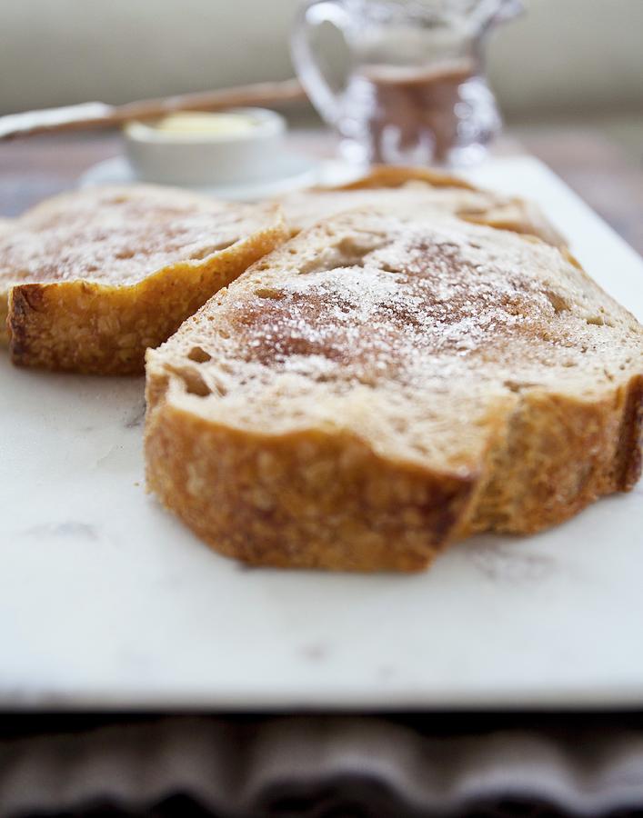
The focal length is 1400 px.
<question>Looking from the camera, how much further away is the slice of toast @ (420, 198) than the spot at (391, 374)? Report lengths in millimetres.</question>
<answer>122 millimetres.</answer>
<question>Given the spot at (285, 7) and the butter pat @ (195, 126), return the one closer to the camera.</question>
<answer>It's the butter pat @ (195, 126).</answer>
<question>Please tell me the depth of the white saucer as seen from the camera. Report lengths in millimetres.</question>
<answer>Around 535 millimetres.</answer>
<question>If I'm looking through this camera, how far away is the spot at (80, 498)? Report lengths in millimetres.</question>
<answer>349 millimetres, roughly.</answer>
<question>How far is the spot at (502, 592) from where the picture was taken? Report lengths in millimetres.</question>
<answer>I'd estimate 322 millimetres.</answer>
